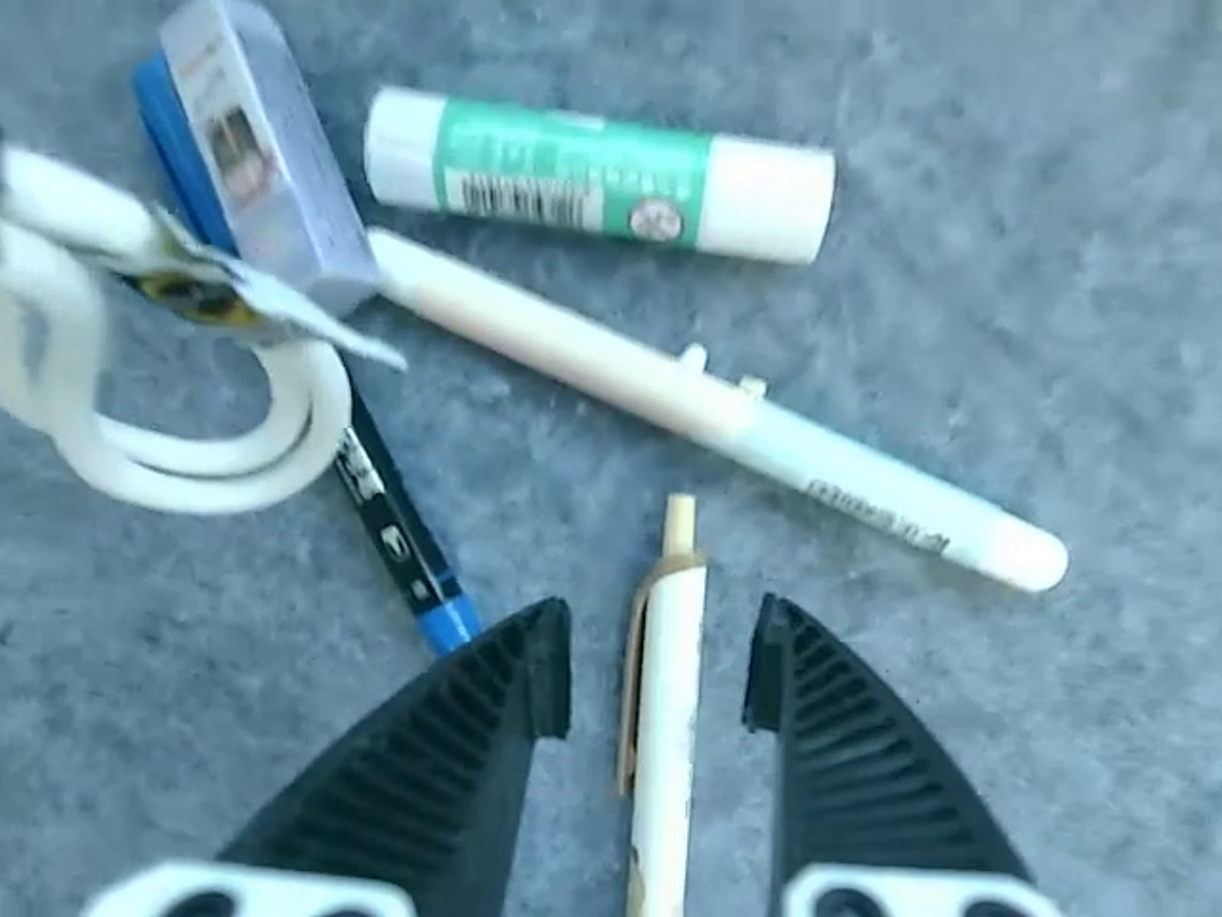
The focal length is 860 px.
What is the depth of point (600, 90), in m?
0.17
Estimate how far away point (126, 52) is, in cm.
16.8
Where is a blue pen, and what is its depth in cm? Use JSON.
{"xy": [401, 535], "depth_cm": 15.7}
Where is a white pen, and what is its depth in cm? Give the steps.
Pixel: (558, 342)
Edge pixels: (373, 249), (1065, 569)
Span in pixels = √((1065 − 373)² + (569 − 249)²) = 762 px
Physical span ≈ 13.7 cm
Depth = focal length × physical span / span in pixels = 860 × 13.7 / 762 = 15.5 cm
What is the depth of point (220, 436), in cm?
16.7
